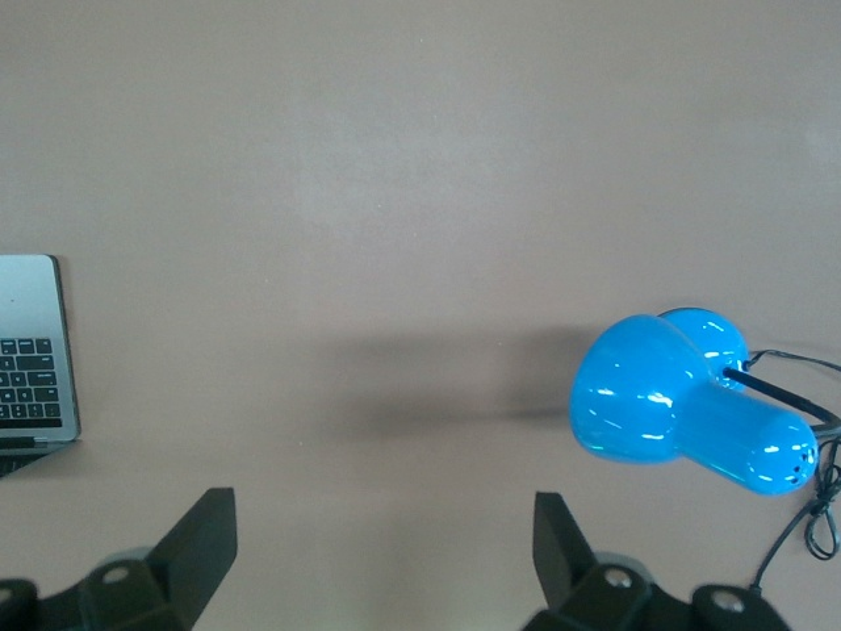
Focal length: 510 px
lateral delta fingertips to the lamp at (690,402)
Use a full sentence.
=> The arm's lateral step to align the jaws with the lamp at (690,402) is 18.6cm to the right.
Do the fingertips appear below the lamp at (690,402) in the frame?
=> Yes.
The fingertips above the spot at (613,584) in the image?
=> Yes.
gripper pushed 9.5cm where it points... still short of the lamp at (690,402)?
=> yes
